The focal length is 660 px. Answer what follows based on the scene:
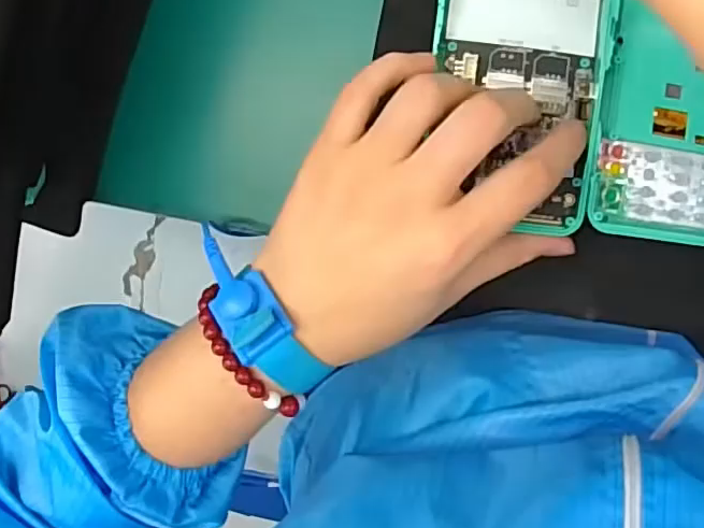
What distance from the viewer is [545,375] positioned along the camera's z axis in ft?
1.147

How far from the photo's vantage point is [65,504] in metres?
0.268

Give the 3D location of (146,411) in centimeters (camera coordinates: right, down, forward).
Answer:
(-9.4, 6.4, 28.1)

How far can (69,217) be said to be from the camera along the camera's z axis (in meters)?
0.324

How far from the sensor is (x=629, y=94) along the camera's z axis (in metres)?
0.276

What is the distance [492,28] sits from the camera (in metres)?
0.275

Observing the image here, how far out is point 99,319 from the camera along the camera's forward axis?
0.310 metres

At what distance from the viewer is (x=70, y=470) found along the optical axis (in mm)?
266

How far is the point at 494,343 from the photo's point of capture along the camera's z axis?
369 mm

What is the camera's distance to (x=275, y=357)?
26.9cm
